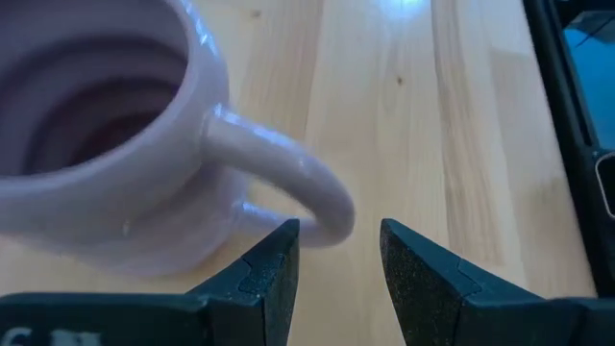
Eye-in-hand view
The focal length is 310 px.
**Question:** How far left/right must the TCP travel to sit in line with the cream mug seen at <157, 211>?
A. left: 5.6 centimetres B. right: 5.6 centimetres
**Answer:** A

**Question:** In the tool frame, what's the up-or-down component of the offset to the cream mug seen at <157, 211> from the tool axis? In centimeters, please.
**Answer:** Up: 1.4 centimetres.

